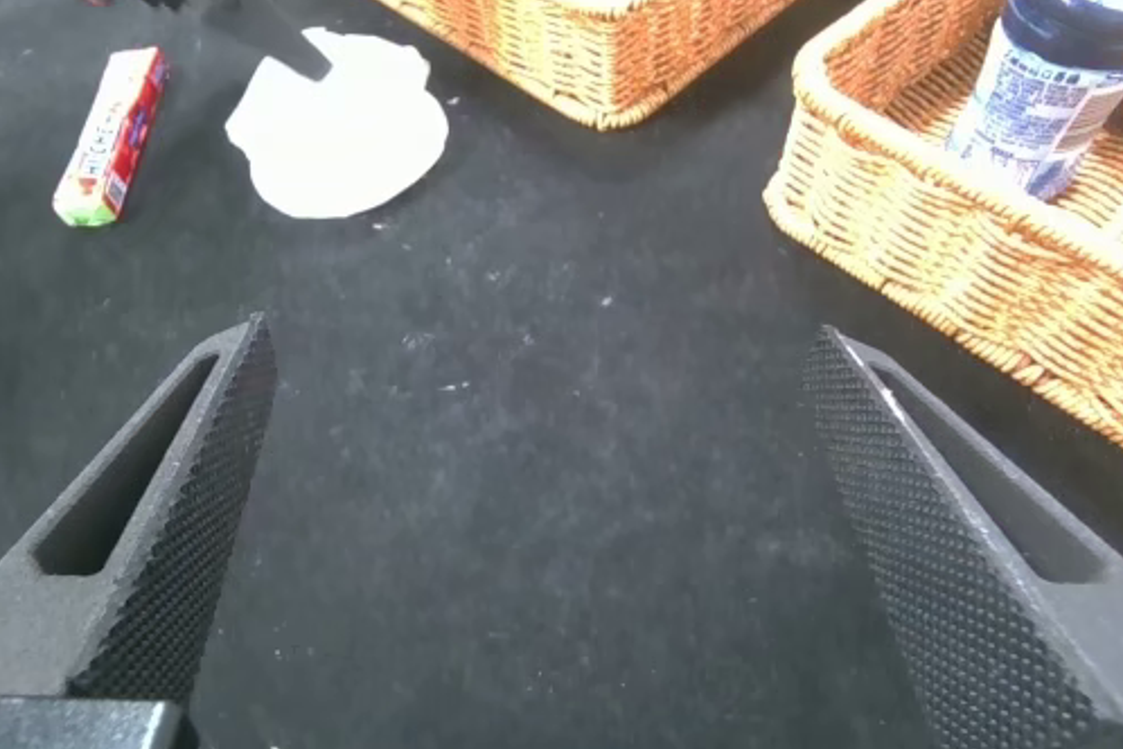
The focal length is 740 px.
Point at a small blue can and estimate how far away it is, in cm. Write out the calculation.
Location: (1088, 23)
Edges: (1000, 18), (1120, 99)
Apparent span = √((1120 - 1000)² + (99 - 18)²) = 145 px
Real span ≈ 4.9 cm
Distance from the camera = focal length × real span / apparent span = 740 × 4.9 / 145 = 25.0 cm
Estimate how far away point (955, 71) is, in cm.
33.5
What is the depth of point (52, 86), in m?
0.456
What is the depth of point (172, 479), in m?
0.089
